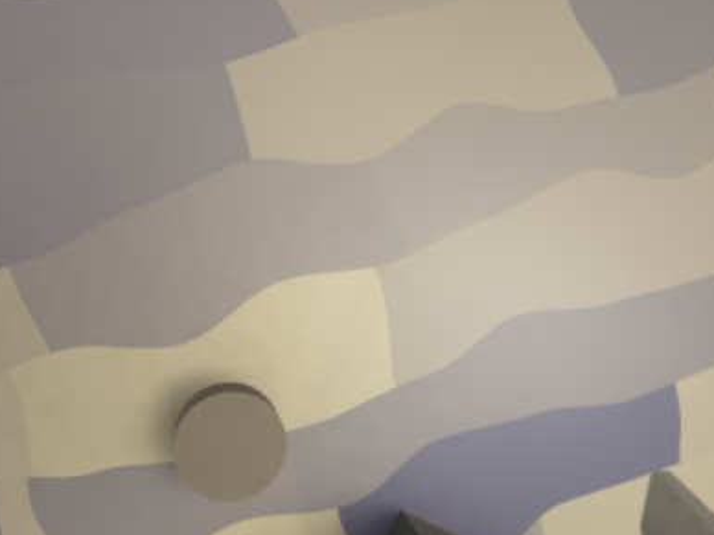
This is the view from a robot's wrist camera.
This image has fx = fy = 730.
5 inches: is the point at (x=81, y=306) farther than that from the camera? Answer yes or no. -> yes
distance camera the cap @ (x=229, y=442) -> 7.5 inches
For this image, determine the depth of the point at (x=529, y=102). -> 8.5 inches
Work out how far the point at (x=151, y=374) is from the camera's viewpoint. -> 7.7 inches
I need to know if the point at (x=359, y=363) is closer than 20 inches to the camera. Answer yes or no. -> yes
